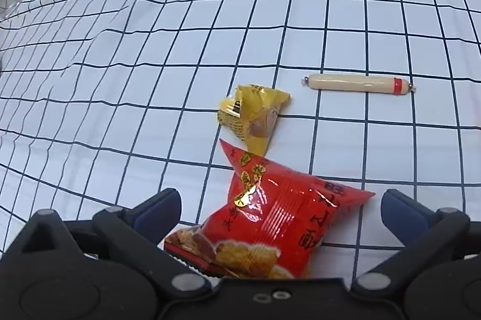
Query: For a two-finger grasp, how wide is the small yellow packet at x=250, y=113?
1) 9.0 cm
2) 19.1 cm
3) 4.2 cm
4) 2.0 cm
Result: 3
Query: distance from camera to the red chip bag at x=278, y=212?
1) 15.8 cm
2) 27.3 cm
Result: 1
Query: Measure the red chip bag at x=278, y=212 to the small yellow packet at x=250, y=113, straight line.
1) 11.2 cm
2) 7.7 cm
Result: 2
